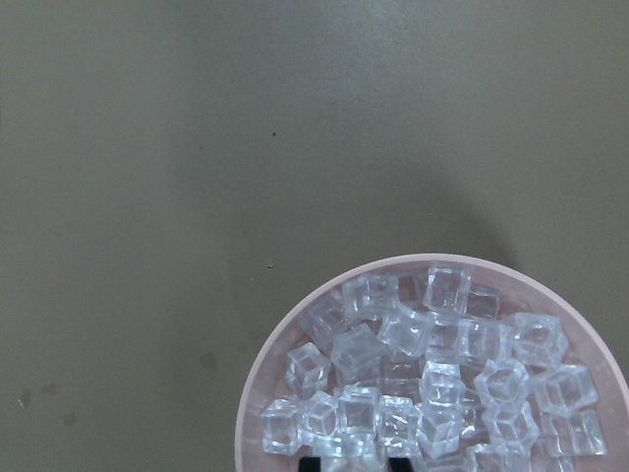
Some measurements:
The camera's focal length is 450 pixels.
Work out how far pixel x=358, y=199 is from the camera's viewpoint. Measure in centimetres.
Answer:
32.4 centimetres
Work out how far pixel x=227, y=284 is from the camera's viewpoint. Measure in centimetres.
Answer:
33.2 centimetres
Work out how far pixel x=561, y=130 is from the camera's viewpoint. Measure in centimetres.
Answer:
31.4 centimetres
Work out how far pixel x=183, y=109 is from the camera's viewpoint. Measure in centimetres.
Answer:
33.3 centimetres
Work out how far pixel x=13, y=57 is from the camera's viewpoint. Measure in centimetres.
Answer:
34.2 centimetres
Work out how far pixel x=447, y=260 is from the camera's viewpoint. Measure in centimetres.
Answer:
22.7 centimetres
